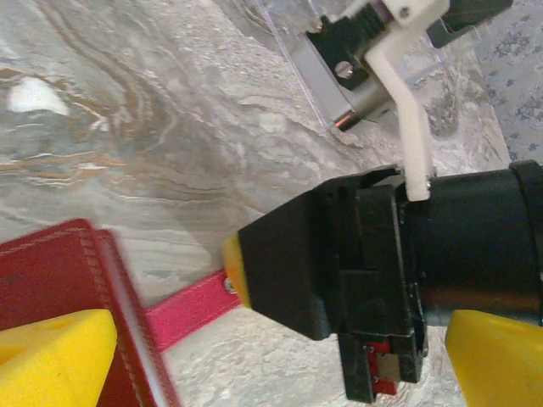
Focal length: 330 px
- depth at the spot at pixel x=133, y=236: 158 millimetres
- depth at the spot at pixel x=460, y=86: 450 millimetres
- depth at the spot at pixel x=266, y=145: 221 millimetres
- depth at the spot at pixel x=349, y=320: 98 millimetres
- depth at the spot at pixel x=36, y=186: 140 millimetres
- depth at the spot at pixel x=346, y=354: 104 millimetres
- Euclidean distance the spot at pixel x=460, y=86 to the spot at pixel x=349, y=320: 463 millimetres
